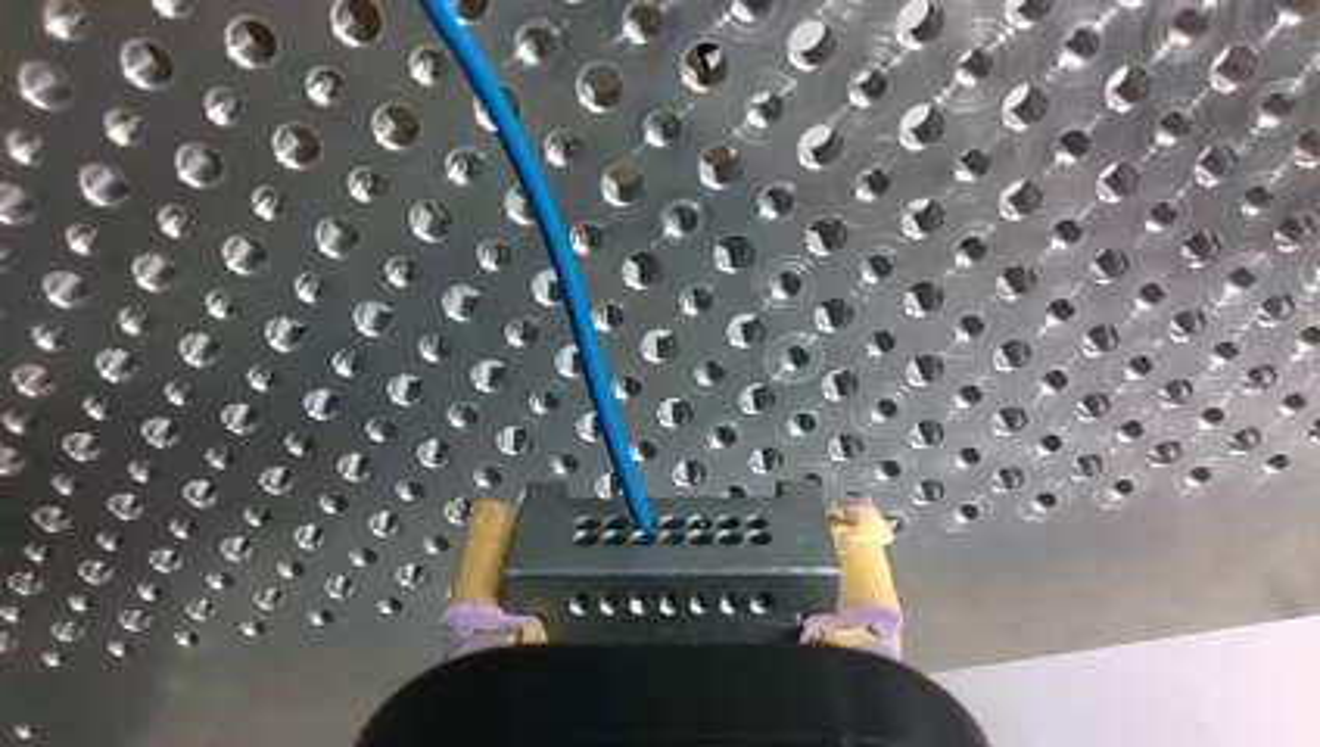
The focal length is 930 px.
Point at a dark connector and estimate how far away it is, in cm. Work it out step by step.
Location: (670, 577)
Edges: (505, 563), (835, 563)
Apparent span = 835 - 505 = 330 px
Real span ≈ 3.9 cm
Depth = focal length · real span / apparent span = 930 · 3.9 / 330 = 11.0 cm
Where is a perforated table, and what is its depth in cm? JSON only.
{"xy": [1010, 312], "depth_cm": 21.1}
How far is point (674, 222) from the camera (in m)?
0.196
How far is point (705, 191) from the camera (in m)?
0.190
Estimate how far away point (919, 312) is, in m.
0.210
